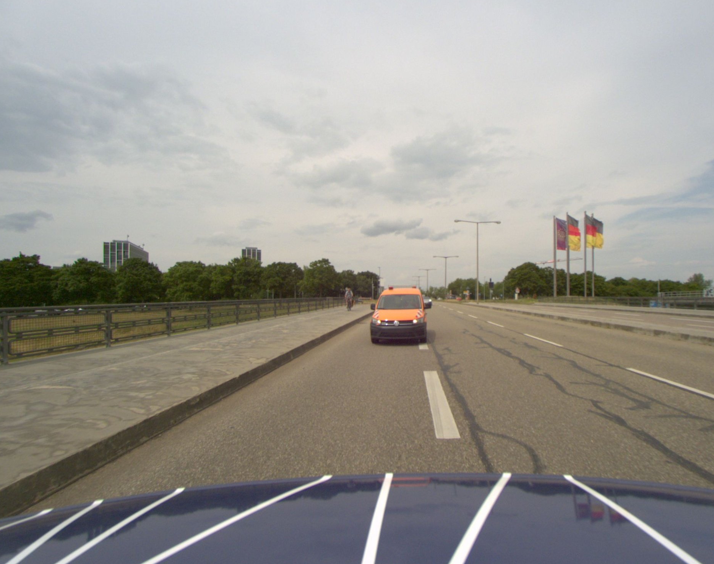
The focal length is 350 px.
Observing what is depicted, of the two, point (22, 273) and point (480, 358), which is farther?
point (22, 273)

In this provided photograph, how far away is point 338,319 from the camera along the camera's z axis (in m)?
20.4

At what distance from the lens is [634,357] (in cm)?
795

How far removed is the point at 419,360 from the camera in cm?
884

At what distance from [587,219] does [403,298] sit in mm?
76454

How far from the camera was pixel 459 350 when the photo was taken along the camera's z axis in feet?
33.0

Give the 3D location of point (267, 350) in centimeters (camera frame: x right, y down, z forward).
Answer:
(-232, 185, 944)

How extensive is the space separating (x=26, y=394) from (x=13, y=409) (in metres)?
0.78

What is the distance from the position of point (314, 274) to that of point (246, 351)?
7086cm

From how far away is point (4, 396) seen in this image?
5.57 metres

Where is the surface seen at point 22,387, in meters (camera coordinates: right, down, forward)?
(-5.31, 1.71, 6.05)

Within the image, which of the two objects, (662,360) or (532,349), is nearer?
(662,360)

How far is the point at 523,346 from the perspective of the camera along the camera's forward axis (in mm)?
10120

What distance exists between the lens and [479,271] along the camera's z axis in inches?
1639

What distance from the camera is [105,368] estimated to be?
7.38 meters

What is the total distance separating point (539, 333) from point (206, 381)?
12.2m

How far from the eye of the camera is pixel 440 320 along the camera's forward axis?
69.1 feet

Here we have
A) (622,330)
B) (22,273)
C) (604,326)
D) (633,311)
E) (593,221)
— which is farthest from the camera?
(22,273)

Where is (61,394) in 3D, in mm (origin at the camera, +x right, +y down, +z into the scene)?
(-4354, 1698, 5552)

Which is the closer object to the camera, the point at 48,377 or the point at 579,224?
the point at 48,377

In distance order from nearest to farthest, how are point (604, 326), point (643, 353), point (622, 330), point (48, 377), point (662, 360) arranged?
point (48, 377) → point (662, 360) → point (643, 353) → point (622, 330) → point (604, 326)

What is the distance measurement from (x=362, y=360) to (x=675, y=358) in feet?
24.8

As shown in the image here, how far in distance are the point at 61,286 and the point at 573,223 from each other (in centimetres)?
11619
